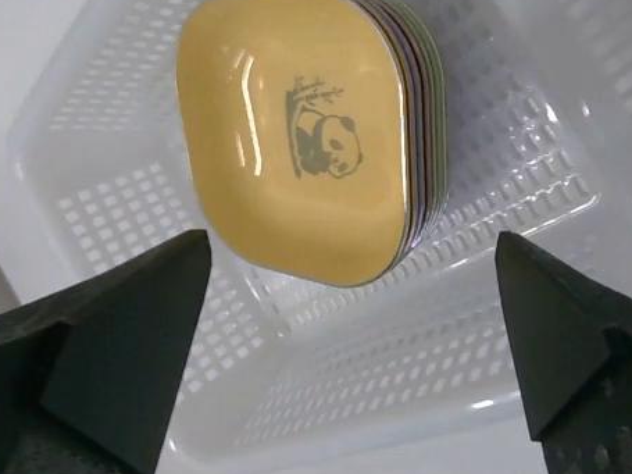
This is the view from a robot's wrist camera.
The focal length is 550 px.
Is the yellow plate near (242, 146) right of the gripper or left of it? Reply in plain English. Aligning the TCP with the yellow plate near (242, 146) requires a shift to the left.
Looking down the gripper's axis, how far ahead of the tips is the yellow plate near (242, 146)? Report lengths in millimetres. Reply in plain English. Along the gripper's pointing direction, the yellow plate near (242, 146) lies ahead of the fingertips by 134 millimetres.
